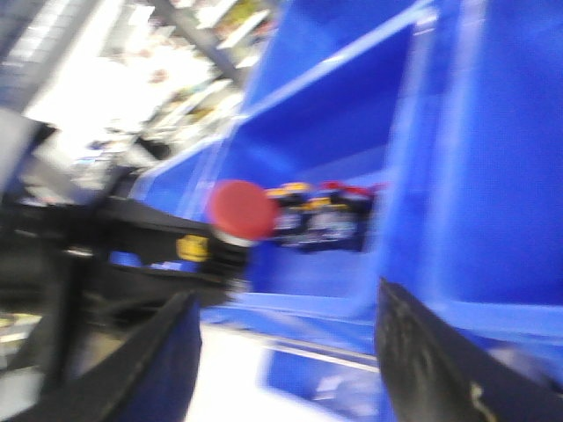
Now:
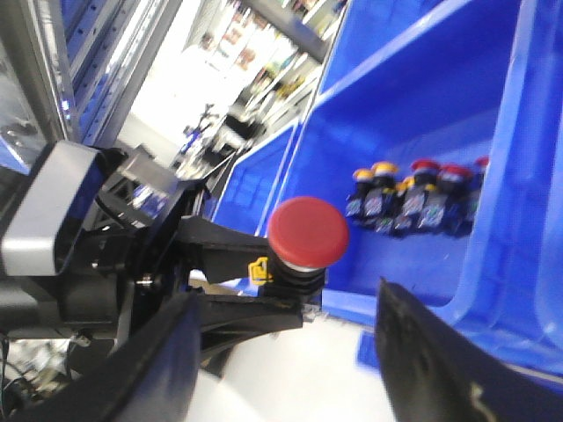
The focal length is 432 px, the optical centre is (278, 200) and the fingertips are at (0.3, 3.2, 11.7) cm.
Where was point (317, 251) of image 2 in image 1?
[249, 226]
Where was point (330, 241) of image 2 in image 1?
[260, 218]
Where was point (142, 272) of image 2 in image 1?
[70, 242]
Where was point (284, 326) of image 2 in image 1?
[212, 301]
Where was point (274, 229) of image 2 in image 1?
[214, 204]
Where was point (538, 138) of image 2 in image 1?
[425, 159]
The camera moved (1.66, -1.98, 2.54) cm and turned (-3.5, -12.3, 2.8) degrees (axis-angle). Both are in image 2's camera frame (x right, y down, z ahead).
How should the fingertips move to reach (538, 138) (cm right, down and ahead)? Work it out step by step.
Same point in image 1: (425, 159)
Lens distortion: small
With the camera's turn undone = (425, 159) rotated by (3.5, 12.3, -2.8) degrees = (537, 116)
Shift in y = 116 − 138 = -22 px
Pixels from centre = 116 − 200 = -84 px
Depth = (focal length × move down − pixels from centre × move ahead) ÷ shift = (432 × (-1.98) − (-84) × 2.54) ÷ (-22) = (-855.36 − (-213.36)) ÷ (-22) = -642 ÷ (-22) = 29.2 cm
Right of the camera ≈ 17.4 cm
Down from the camera ≈ -4.2 cm
Offset = (right, down, depth) − fingertips = (17.4, -4.2, 29.2) − (0.3, 3.2, 11.7) = (17.1, -7.4, 17.5) cm
Between the fingers? no
